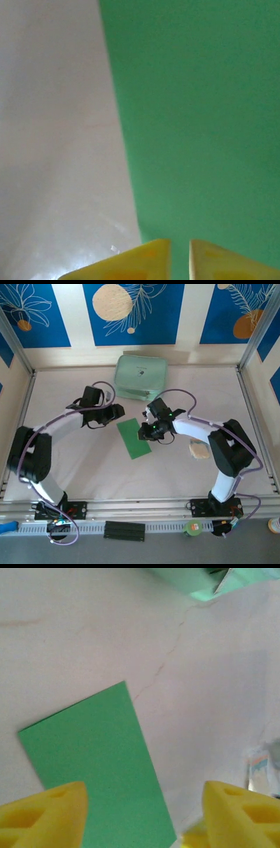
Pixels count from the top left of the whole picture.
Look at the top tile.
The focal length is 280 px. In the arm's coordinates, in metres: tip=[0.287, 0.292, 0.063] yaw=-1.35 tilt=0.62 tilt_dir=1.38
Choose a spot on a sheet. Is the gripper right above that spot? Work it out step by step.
Sheet: pixel (206, 127)
Where the gripper would land: (234, 204)
Gap right in the image ~ -0.015 m
Gap up in the image ~ 0.036 m
Image right, in the arm's axes = (cos(yaw), sin(yaw)) = (cos(-1.35), sin(-1.35)) = (0.219, -0.976)
Image up, in the arm's axes = (-sin(yaw), cos(yaw)) = (0.976, 0.219)
Move = gap right * image right + gap up * image up = -0.015 * (0.219, -0.976) + 0.036 * (0.976, 0.219) = (0.032, 0.023) m
Target = tip + move = (0.287, 0.292) + (0.032, 0.023) = (0.319, 0.315) m
Length of the move = sqrt(0.032**2 + 0.023**2) = 0.039 m
Lined up (within 0.02 m)? 0.039 >= 0.02, so no
